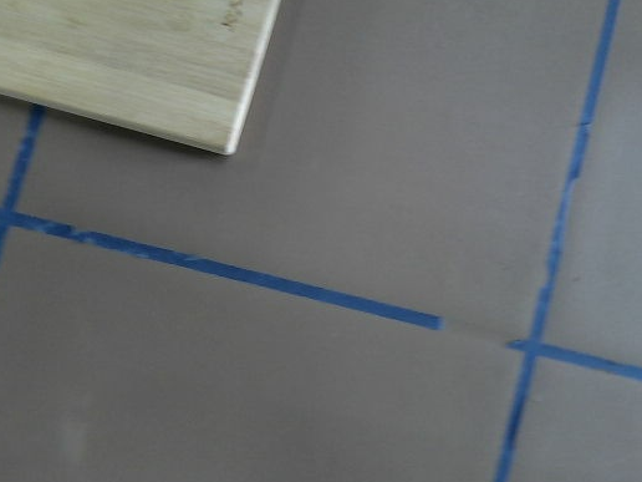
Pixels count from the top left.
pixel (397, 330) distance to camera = 42.2 centimetres
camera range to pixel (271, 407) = 41.5 centimetres
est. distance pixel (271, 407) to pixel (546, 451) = 20.7 centimetres
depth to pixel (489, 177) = 43.4 centimetres
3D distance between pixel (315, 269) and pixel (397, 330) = 7.6 centimetres
